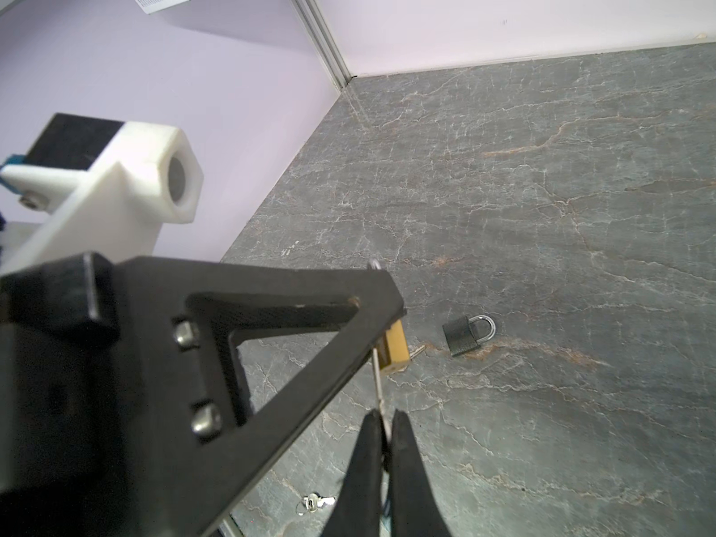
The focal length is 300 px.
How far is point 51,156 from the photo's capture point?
11.6 centimetres

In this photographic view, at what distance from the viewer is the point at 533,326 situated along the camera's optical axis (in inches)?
11.06

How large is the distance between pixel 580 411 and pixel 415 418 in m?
0.143

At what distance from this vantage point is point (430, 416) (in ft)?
0.956

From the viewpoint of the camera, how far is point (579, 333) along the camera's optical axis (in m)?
0.259

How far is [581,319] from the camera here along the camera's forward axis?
26.4 cm

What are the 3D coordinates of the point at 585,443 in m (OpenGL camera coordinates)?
(0.180, -0.129, -0.226)

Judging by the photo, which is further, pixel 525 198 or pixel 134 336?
pixel 525 198

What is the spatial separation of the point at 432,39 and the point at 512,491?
2.149 ft

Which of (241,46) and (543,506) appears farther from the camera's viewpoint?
(241,46)

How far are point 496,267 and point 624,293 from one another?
0.373 feet

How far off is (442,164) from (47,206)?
41.9 cm

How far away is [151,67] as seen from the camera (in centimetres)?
50.0

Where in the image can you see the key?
(378,381)

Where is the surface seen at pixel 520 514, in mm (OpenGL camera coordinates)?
(126, -178, -228)

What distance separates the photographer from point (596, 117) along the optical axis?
34.8 cm

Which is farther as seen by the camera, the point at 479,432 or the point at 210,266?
the point at 479,432

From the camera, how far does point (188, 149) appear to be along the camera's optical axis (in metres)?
0.139
